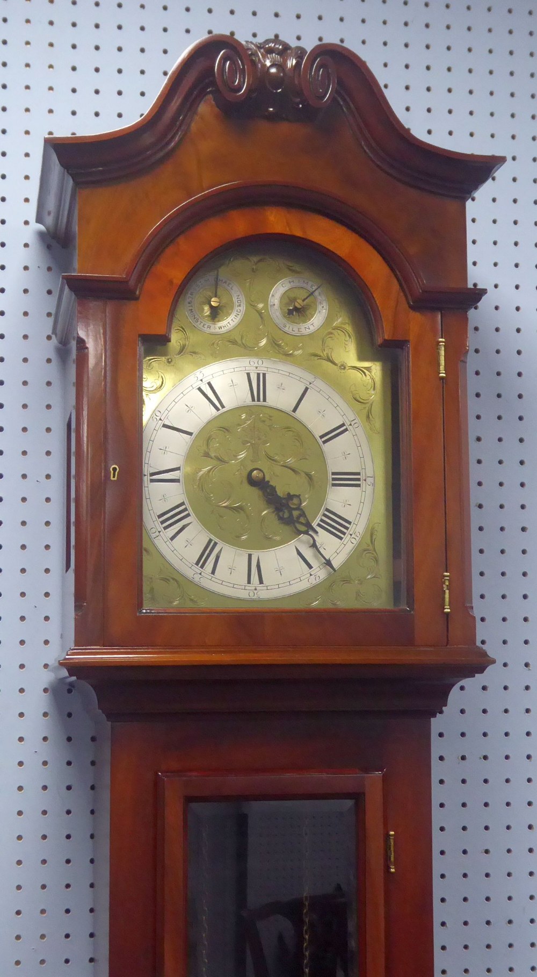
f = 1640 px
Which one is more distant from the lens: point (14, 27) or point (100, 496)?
point (14, 27)
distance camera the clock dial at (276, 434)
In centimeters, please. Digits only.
175
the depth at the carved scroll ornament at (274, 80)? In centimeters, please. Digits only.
174
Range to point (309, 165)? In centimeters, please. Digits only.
176
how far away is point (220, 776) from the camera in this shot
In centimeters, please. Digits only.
170
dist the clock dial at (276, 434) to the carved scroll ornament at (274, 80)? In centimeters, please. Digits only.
38
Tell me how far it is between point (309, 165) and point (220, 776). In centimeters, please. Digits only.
66
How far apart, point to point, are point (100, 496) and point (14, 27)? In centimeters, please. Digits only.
68
